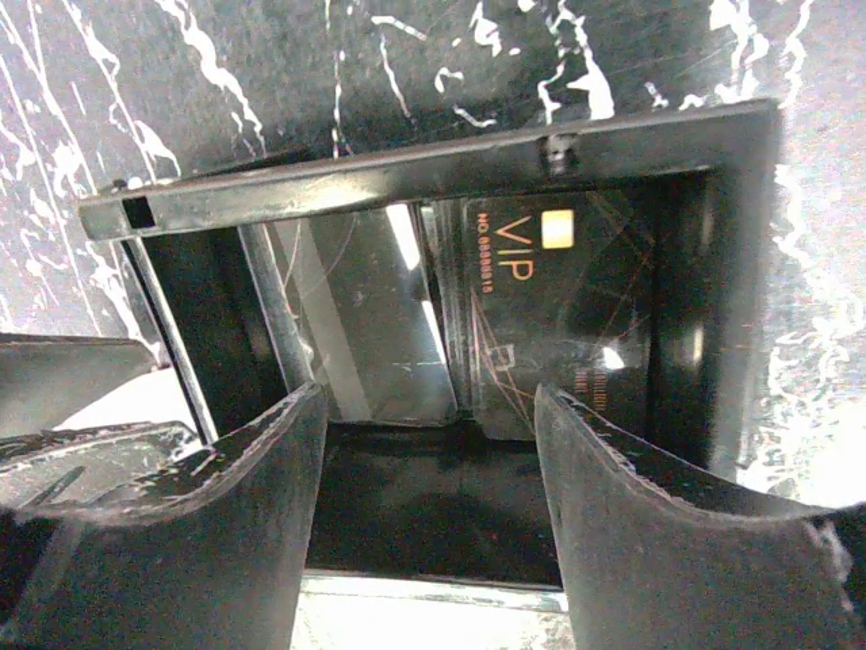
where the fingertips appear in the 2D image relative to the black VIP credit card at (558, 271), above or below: below
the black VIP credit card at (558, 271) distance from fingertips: 5.4 cm
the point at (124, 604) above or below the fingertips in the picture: below
